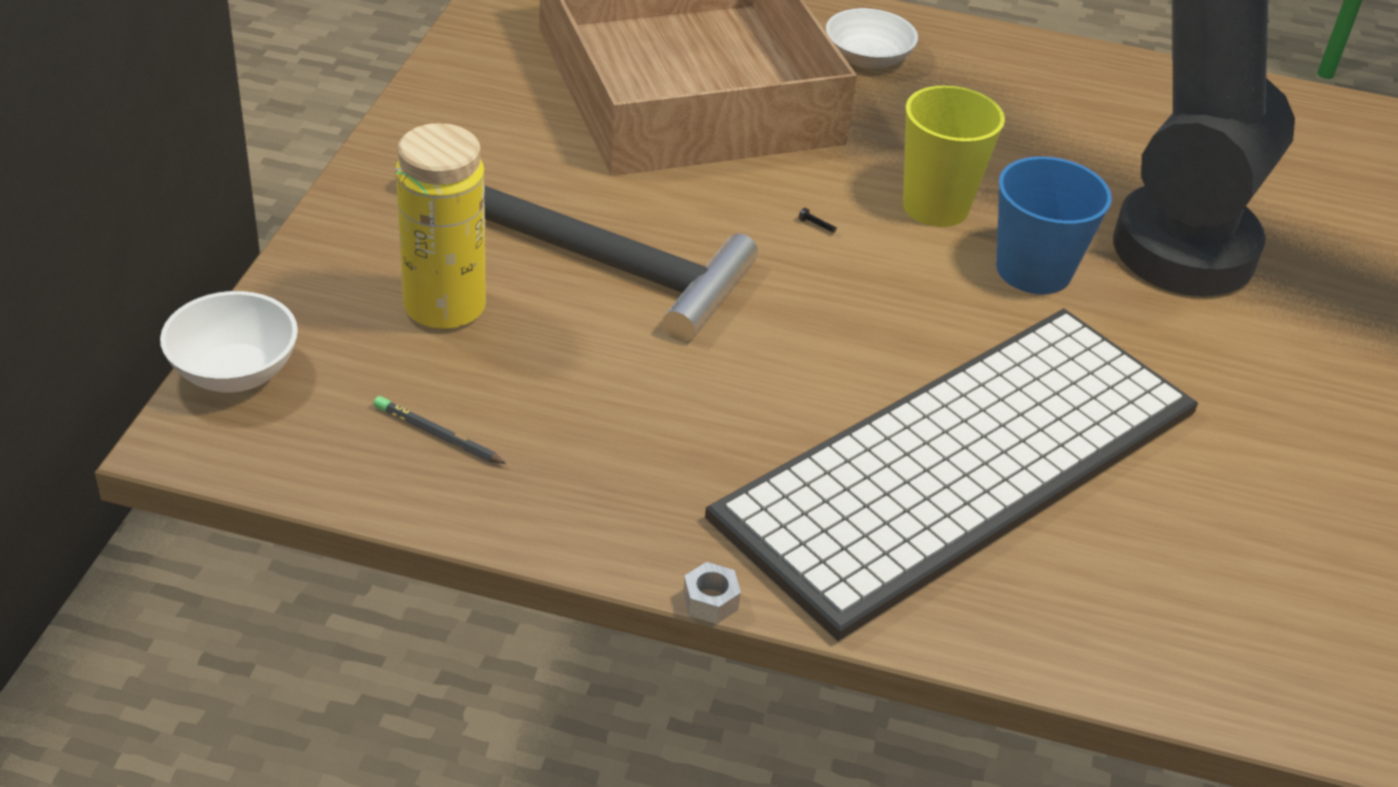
camera depth of the surface at (426, 486): 44.8 inches
the bowl near (230, 341) depth value: 48.1 inches
nearer the camera, the bin near (698, 62) or the nut near (714, 581): the nut
the pencil near (437, 430) depth from viewpoint: 46.0 inches
depth at the surface at (666, 84): 59.6 inches
the surface at (494, 424) z distance from camera: 46.7 inches
sensor-to-surface at (271, 118) distance: 99.0 inches
range to the surface at (353, 710): 69.0 inches
